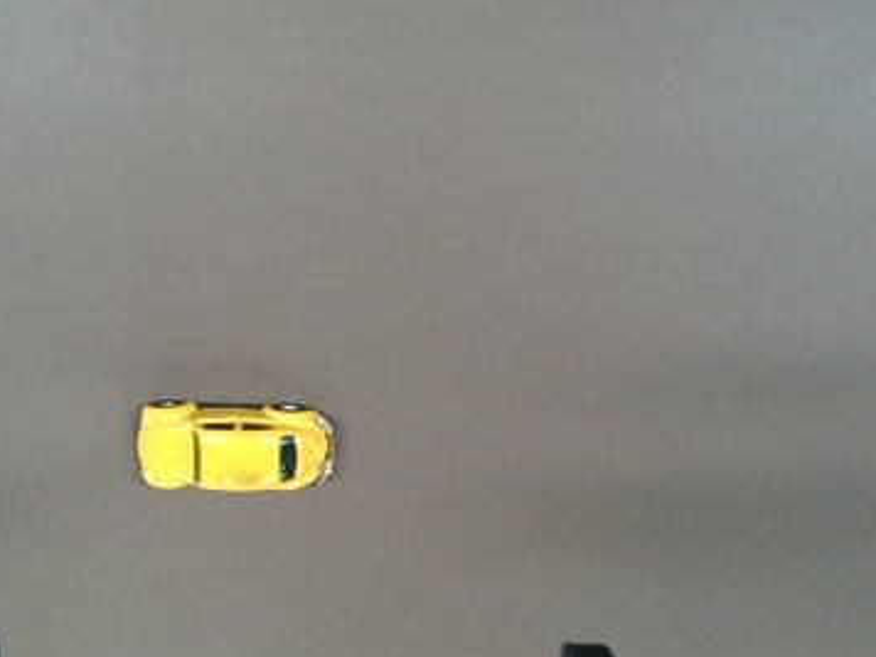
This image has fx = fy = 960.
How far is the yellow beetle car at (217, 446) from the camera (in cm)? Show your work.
Actual size ≈ 10.6 cm
Edge pixels: (138, 445), (330, 449)
Size in pixels = √((330 − 138)² + (449 − 445)²) = 192 px
Distance = focal length × actual size / size in pixels = 960 × 10.6 / 192 = 53.0 cm
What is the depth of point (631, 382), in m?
0.54
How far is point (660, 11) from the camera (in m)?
0.50
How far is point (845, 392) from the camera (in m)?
0.53
